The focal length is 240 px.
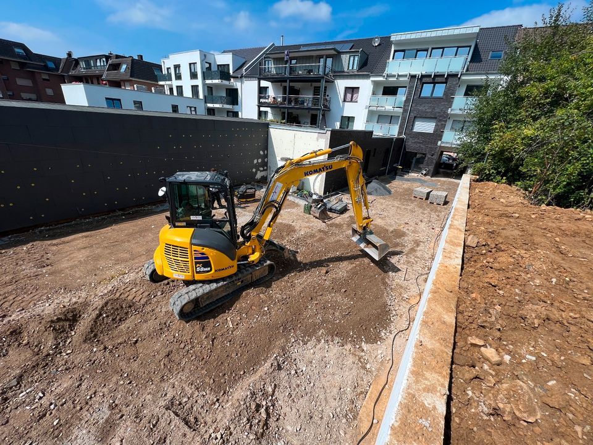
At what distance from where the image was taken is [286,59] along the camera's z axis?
2208 cm

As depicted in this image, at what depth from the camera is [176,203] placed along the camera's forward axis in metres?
4.82

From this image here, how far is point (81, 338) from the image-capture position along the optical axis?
4230mm

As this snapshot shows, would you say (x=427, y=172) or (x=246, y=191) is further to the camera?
(x=427, y=172)

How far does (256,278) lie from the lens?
19.0 ft

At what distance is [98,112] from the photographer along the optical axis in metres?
8.51

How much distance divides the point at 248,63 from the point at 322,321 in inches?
1236

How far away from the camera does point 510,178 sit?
13305mm

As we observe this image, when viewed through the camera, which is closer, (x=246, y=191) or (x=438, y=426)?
(x=438, y=426)

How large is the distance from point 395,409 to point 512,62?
69.3 feet

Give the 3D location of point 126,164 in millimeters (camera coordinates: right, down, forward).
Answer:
(-6872, -2332, 9539)

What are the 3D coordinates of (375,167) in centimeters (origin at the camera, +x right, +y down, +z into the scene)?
(605, -425, 1814)

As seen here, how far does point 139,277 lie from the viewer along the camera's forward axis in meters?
5.70

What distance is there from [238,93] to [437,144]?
2197 cm

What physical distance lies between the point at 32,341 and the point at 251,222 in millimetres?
4379

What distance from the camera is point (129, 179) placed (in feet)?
32.0

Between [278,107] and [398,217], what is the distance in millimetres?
17729

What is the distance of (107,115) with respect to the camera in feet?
28.5

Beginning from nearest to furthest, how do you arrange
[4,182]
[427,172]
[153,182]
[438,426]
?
1. [438,426]
2. [4,182]
3. [153,182]
4. [427,172]

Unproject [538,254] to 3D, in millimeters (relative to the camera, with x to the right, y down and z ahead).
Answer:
(5086, 682, 4969)

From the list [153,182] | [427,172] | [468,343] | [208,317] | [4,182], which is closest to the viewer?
[468,343]

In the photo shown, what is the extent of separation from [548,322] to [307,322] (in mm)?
3812

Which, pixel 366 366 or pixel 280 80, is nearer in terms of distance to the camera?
pixel 366 366
